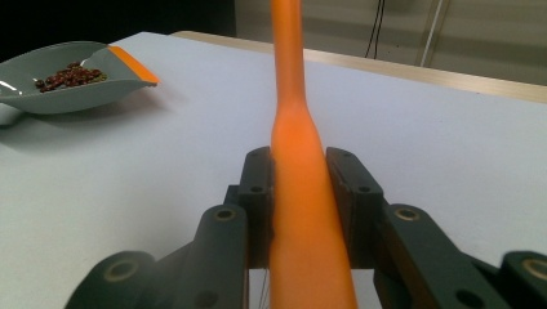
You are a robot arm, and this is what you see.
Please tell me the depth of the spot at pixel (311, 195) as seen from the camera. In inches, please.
3.5 in

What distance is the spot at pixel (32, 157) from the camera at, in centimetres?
25.9 cm

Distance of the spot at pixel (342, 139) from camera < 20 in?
yes

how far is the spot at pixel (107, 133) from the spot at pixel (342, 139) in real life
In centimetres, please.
23.5 cm

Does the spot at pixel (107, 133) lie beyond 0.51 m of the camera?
no

